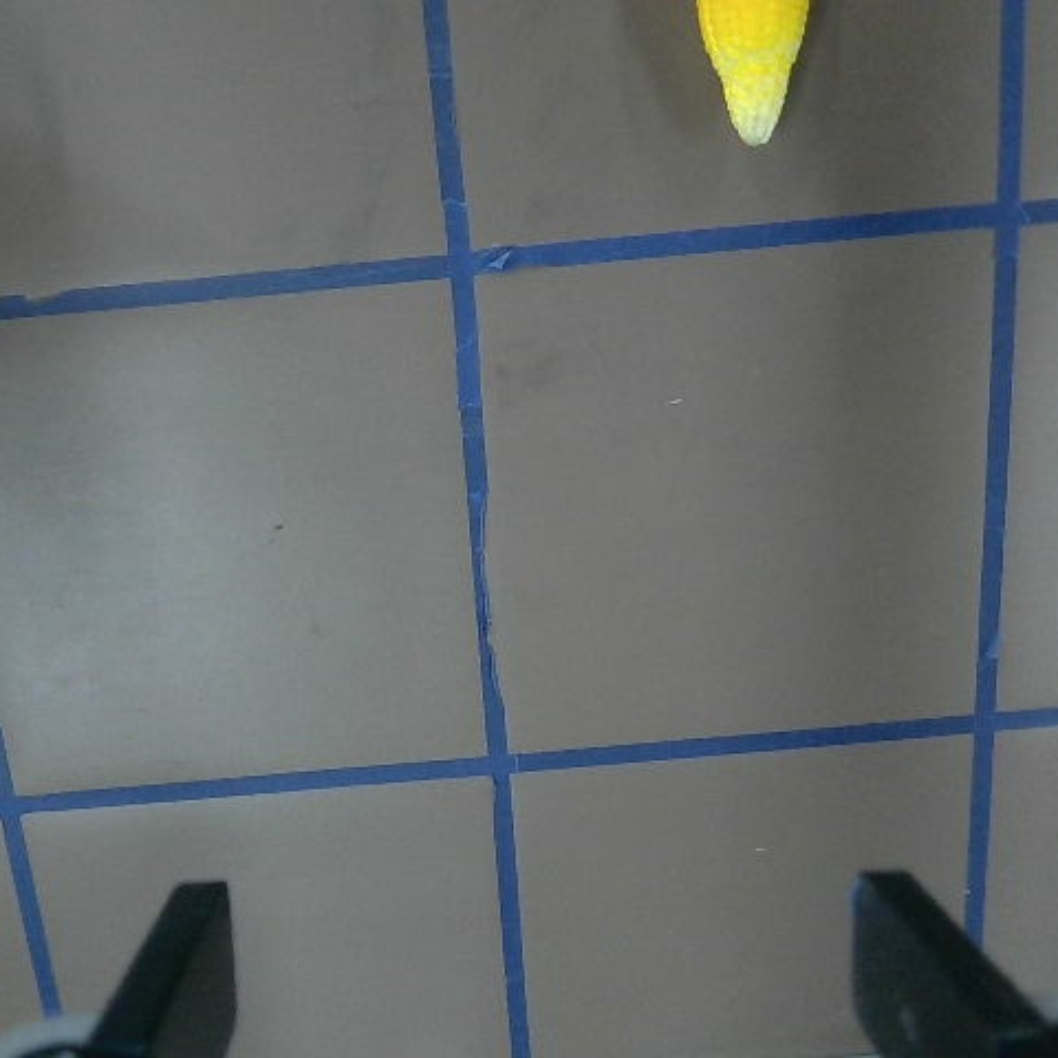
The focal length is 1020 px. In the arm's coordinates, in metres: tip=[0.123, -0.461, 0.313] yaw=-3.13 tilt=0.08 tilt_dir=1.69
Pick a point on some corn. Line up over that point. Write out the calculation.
Corn: at (752, 38)
Where the gripper would land: (485, 532)
Gap right in the picture ~ 0.103 m
Gap up in the picture ~ 0.196 m
Picture right, in the arm's axes = (cos(yaw), sin(yaw)) = (cos(-3.13), sin(-3.13)) = (-1.000, -0.012)
Picture up, in the arm's axes = (-sin(yaw), cos(yaw)) = (0.012, -1.000)
Move = gap right * picture right + gap up * picture up = 0.103 * (-1.000, -0.012) + 0.196 * (0.012, -1.000) = (-0.101, -0.197) m
New position = tip + move = (0.123, -0.461) + (-0.101, -0.197) = (0.022, -0.658) m
Distance to move = sqrt((-0.101)**2 + (-0.197)**2) = 0.221 m
Already lined up (within 0.02 m)? 0.221 >= 0.02, so no
